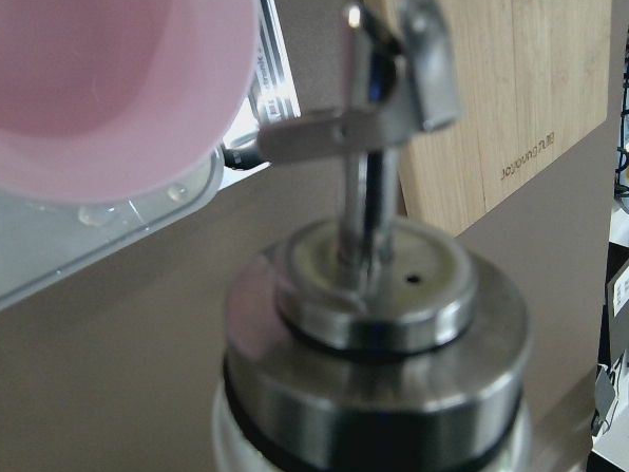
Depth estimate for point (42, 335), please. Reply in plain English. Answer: Along the camera's viewing axis, point (42, 335) is 0.228 metres out.
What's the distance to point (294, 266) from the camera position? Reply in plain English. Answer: By my estimate, point (294, 266) is 0.144 metres from the camera.
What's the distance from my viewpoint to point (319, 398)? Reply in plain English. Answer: The distance between the lens and point (319, 398) is 0.119 metres.
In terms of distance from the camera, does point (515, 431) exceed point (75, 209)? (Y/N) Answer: Y
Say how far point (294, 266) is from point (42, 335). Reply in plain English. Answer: The distance of point (294, 266) from point (42, 335) is about 0.153 metres.
